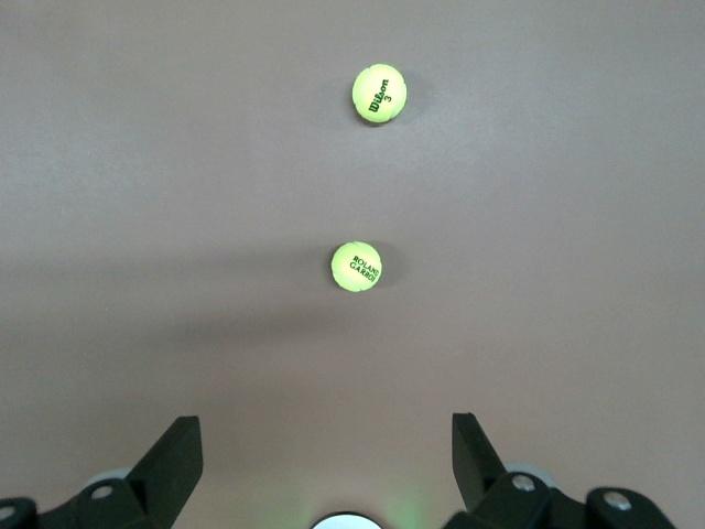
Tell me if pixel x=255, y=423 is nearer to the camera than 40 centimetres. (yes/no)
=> no
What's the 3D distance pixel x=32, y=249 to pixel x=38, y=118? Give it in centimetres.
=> 18.8 centimetres
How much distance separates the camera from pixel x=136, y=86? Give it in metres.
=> 0.576 metres
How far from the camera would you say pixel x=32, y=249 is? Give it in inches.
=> 24.5 inches
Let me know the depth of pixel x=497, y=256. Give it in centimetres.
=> 61.6 centimetres
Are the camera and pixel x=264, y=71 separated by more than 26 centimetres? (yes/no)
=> yes
